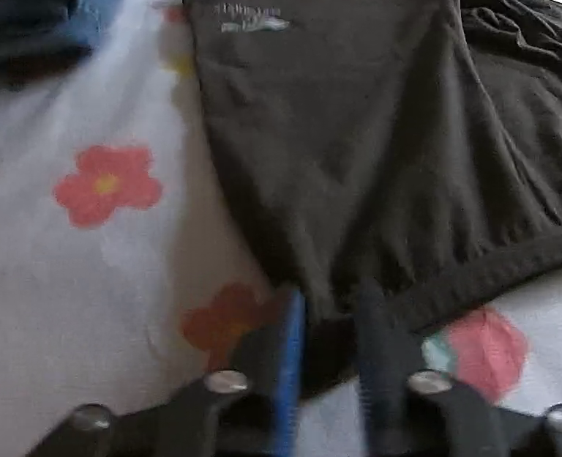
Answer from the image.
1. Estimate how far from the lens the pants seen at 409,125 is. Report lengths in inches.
7.2 inches
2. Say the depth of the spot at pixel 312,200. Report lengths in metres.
0.158 metres
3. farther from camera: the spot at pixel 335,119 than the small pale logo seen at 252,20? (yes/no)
no
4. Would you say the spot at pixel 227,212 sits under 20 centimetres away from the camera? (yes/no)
yes
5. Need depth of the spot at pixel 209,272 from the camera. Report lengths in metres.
0.143 metres
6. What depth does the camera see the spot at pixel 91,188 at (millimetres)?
161 millimetres
